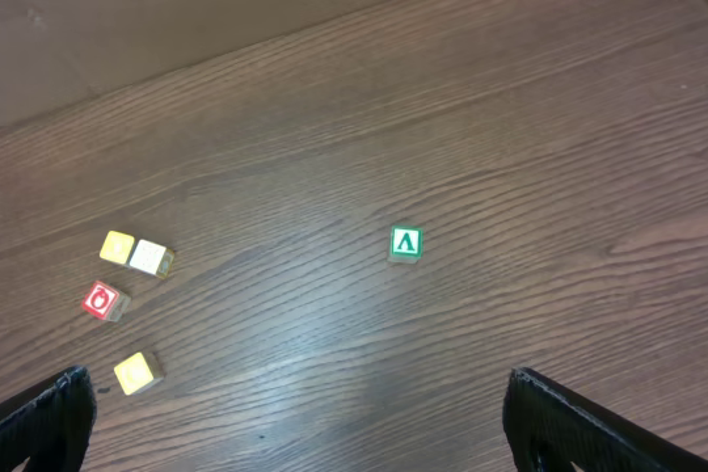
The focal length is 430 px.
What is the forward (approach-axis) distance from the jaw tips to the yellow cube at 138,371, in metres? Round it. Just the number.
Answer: 0.24
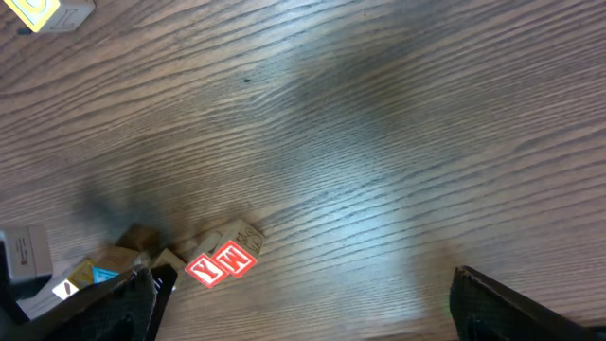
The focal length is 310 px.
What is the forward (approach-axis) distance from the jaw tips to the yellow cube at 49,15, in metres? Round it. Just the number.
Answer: 0.13
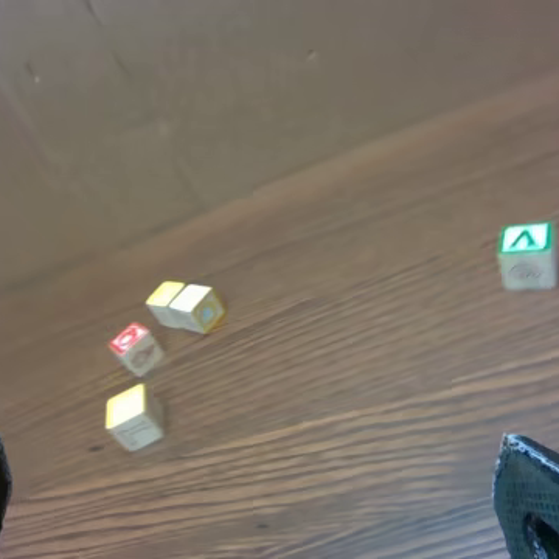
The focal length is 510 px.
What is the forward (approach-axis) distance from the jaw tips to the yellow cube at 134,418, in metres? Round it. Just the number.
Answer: 0.20
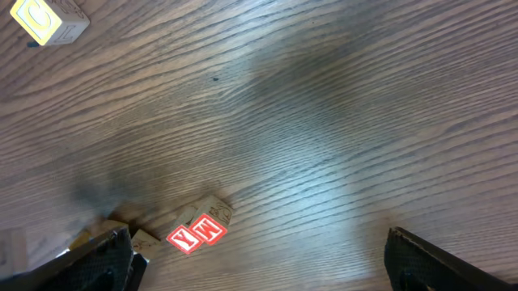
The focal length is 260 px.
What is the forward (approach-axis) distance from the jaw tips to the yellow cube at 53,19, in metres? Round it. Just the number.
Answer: 0.14
